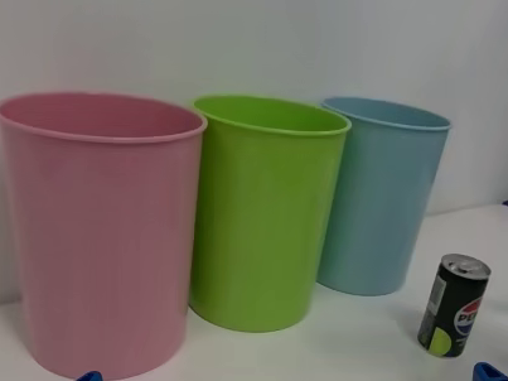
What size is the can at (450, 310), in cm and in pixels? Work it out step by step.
Actual size ≈ 11.0 cm
Edges: (436, 355), (469, 256)
Size in pixels = √((469 - 436)² + (355 - 256)²) = 104 px
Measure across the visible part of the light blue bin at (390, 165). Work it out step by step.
Actual size ≈ 25.7 cm
Edges: (381, 293), (386, 101)
Size in pixels = √((386 - 381)² + (293 - 101)²) = 192 px
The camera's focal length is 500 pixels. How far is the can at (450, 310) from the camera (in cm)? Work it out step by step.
Depth = focal length · actual size / size in pixels = 500 · 11.0 / 104 = 52.9 cm
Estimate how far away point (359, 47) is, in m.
0.663
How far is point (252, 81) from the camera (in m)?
0.587
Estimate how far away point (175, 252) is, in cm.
41.8
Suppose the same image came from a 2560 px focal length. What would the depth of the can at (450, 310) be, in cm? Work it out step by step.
Depth = focal length · actual size / size in pixels = 2560 · 11.0 / 104 = 270.8 cm
